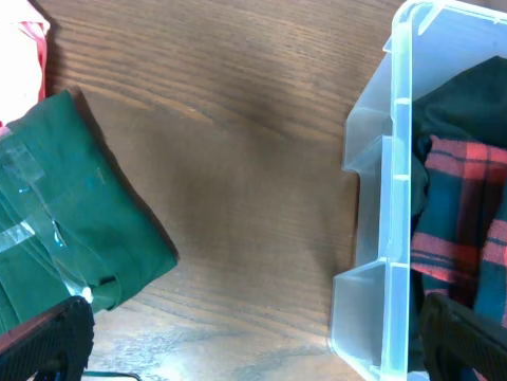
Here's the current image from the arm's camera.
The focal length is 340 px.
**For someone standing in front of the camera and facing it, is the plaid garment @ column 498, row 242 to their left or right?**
left

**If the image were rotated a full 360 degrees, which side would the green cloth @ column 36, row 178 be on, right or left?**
left

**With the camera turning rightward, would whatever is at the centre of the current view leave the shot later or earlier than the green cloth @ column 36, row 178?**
later

